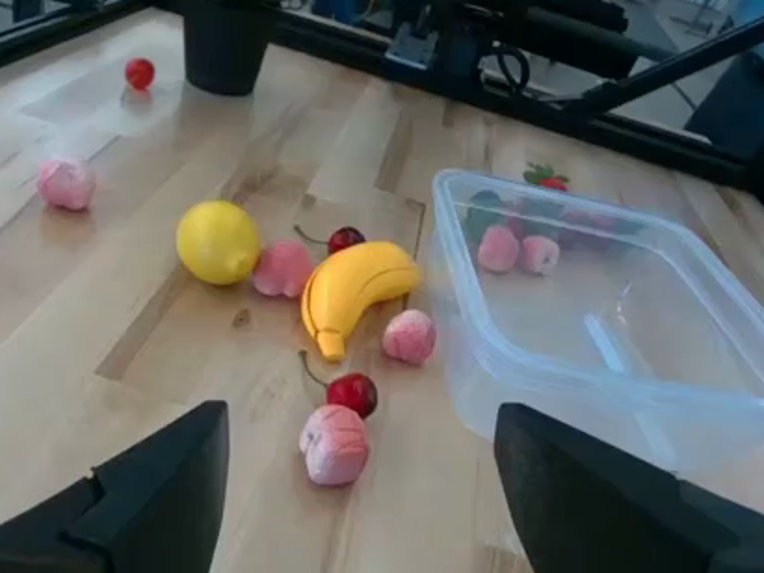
Input: Determine if the end effector, advanced 40 cm along its pointing direction, would still be short of the round yellow lemon. Yes or no?
Output: No
Input: Would moving the gripper 60 cm in its pointing direction leave it still before the banana? Yes or no?
Output: No
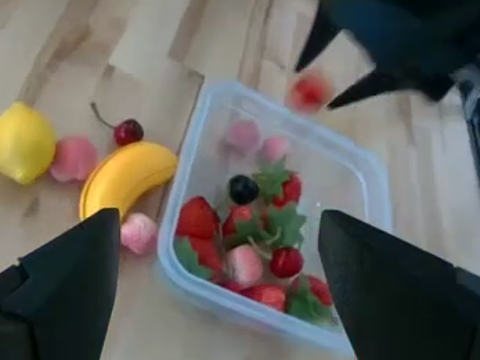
Input: Determine if the end effector, advanced 10 cm along its pointing direction, would still be short of the cherry located at (126, 130). Yes or no?
Output: Yes
Input: Would moving the gripper 40 cm in its pointing direction leave it still before the pink fruit located at (74, 164)? Yes or no?
Output: No
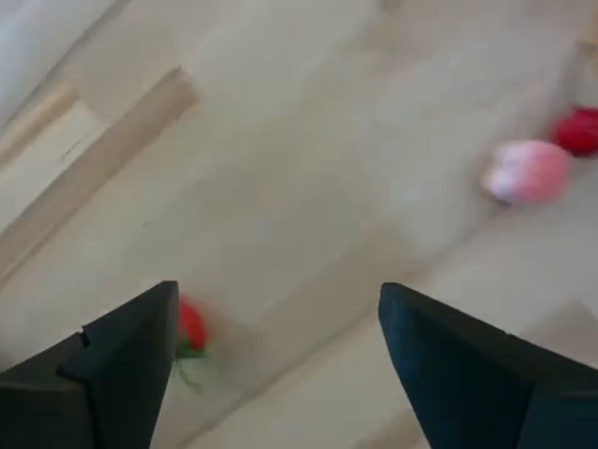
Input: Determine if the end effector, advanced 4 cm along its pointing direction, would still be short of the red strawberry located at (587, 130). Yes or no?
Output: Yes
